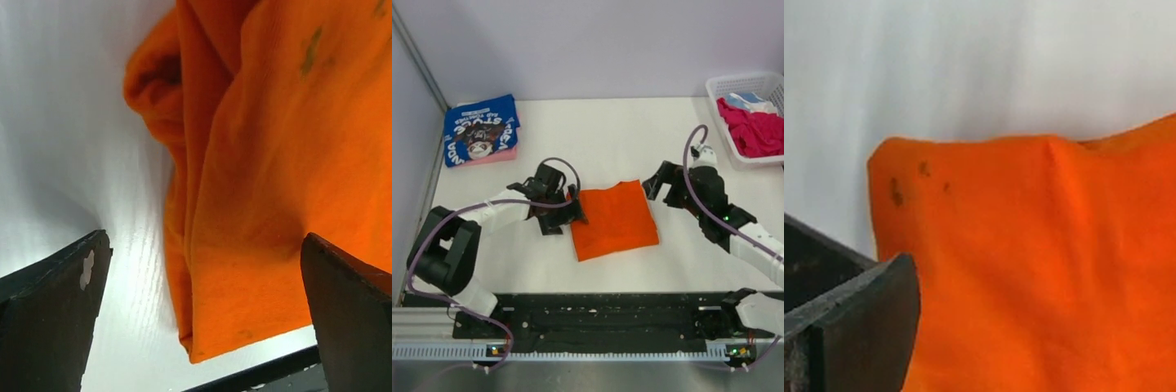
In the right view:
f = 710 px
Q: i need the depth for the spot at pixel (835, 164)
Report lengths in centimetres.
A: Approximately 46.2 cm
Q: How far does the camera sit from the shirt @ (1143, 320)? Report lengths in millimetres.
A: Approximately 300 mm
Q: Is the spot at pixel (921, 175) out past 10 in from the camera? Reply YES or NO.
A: YES
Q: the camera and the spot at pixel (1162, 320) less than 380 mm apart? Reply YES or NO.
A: YES
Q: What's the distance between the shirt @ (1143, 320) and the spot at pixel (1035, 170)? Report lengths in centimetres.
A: Approximately 8.4 cm
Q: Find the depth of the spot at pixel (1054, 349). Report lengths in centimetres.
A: Approximately 31.8 cm
